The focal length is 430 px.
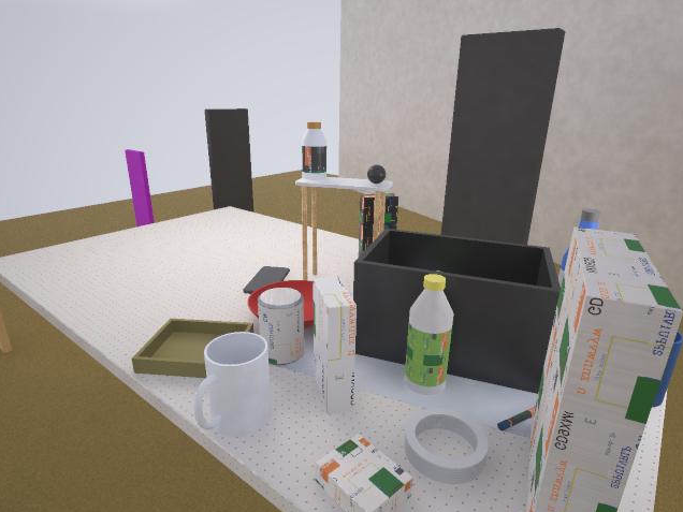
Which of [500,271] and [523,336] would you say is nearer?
[523,336]

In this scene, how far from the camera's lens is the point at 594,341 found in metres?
0.32

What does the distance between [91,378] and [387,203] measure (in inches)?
60.35

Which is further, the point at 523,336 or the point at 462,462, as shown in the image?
the point at 523,336

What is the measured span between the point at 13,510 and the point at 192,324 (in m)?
1.01

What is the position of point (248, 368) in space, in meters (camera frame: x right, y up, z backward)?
(-0.115, -0.139, -0.526)

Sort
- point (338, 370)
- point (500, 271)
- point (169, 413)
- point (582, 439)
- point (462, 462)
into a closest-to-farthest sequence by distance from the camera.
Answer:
point (582, 439) → point (462, 462) → point (338, 370) → point (169, 413) → point (500, 271)

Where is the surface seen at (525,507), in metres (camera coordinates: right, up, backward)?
(0.201, -0.275, -0.465)

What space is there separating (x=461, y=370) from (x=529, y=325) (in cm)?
13.1

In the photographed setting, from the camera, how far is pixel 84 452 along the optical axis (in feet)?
4.69

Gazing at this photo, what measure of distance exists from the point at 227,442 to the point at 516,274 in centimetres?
56.4

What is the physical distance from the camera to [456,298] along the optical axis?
2.097 feet

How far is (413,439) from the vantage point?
1.715 ft

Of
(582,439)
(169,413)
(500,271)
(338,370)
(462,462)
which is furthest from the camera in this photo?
(500,271)

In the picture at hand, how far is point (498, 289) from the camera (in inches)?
24.11

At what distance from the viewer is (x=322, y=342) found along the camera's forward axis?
0.59 metres

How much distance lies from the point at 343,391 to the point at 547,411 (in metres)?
0.26

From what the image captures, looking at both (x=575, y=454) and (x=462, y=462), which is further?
(x=462, y=462)

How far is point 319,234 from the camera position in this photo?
1370 mm

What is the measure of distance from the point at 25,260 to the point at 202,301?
22.76 inches

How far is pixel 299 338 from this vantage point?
700 mm

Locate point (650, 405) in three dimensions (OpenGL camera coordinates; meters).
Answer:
(0.233, -0.113, -0.321)

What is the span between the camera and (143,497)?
4.176 ft
